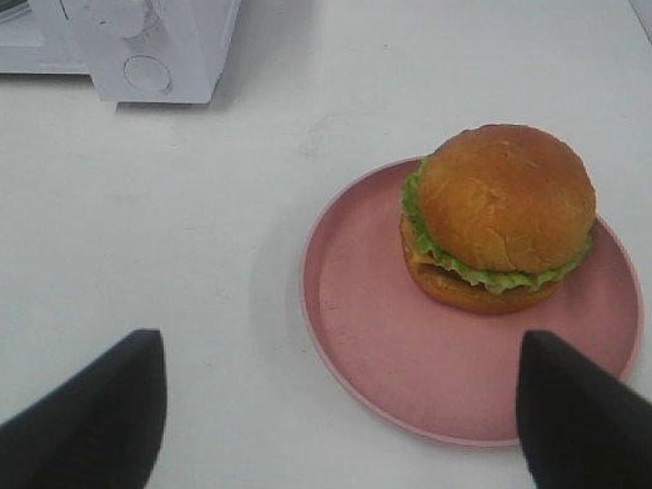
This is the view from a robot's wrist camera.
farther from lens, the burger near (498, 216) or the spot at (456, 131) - The spot at (456, 131).
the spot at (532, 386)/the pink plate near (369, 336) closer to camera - The spot at (532, 386).
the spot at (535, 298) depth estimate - 37.6 cm.
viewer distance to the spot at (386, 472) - 34.3 cm.
